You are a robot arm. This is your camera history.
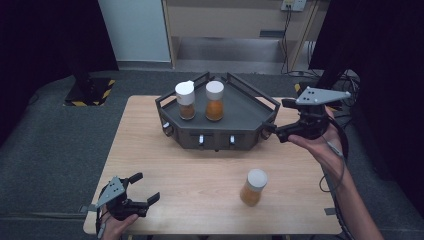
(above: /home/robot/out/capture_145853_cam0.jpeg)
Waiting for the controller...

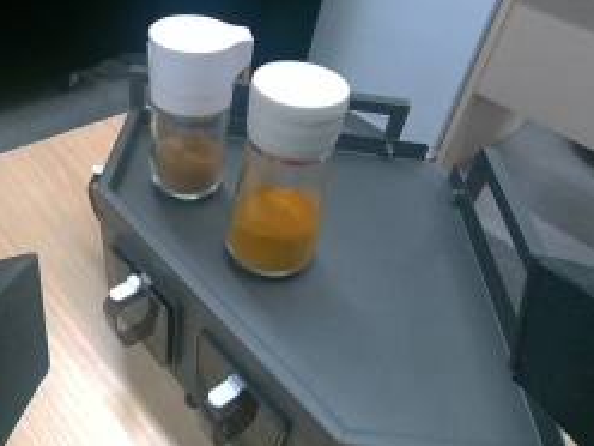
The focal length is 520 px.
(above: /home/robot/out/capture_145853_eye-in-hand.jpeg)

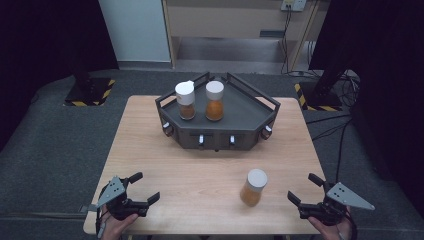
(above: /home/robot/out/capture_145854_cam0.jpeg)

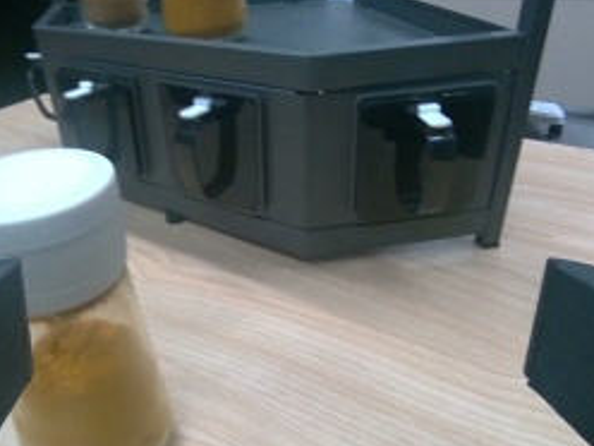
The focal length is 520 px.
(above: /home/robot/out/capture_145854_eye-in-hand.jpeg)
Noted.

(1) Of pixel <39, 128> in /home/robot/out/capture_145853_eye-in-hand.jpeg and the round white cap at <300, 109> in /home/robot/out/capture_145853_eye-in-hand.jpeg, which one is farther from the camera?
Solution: pixel <39, 128> in /home/robot/out/capture_145853_eye-in-hand.jpeg
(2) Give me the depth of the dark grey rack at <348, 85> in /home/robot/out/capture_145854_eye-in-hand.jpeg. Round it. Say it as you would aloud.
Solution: thirty centimetres
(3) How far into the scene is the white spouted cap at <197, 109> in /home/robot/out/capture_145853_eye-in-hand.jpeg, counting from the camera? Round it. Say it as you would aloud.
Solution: thirty-eight centimetres
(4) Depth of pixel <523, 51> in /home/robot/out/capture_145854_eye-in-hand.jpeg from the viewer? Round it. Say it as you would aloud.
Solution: thirty-one centimetres
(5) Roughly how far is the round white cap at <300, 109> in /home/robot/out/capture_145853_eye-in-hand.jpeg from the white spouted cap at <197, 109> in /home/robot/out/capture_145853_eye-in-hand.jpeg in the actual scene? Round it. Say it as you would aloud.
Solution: ten centimetres
